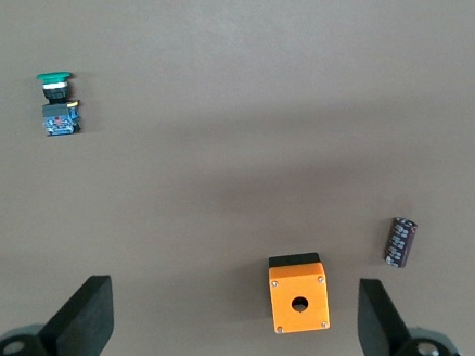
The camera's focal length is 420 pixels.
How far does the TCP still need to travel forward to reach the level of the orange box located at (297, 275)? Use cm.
35.7
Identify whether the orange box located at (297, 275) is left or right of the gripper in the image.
right
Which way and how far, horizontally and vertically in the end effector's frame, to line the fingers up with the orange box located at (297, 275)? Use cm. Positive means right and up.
(5.3, -16.1)
